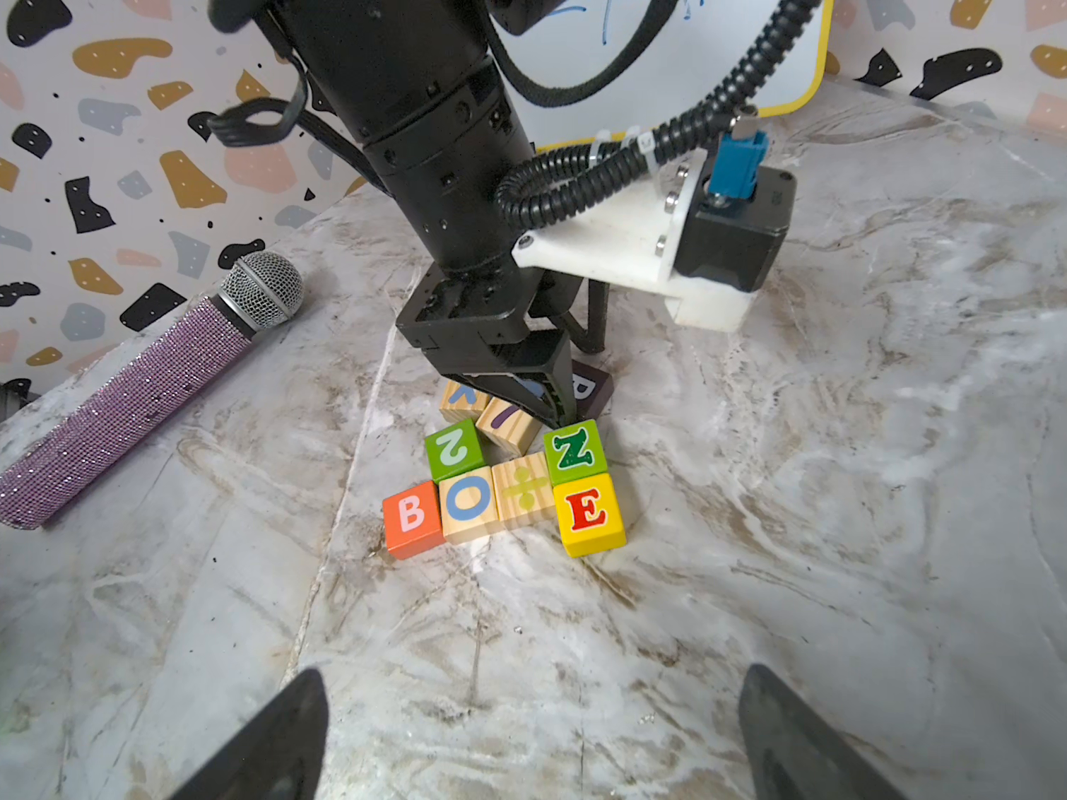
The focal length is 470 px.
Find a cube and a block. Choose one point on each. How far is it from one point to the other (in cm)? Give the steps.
Cube: pixel (452, 446), depth ≈ 26.1 cm
Block: pixel (414, 534), depth ≈ 24.0 cm
Gap across the image ≈ 4.4 cm
Depth gap = 26.1 - 24.0 = 2.1 cm
Total distance = √(gap across the image² + depth gap²) = √(4.4² + 2.1²) = 4.9 cm
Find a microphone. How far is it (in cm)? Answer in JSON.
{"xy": [258, 295], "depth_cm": 34.2}
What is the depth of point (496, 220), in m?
0.178
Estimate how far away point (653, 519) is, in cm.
23.1
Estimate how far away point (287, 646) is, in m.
0.242
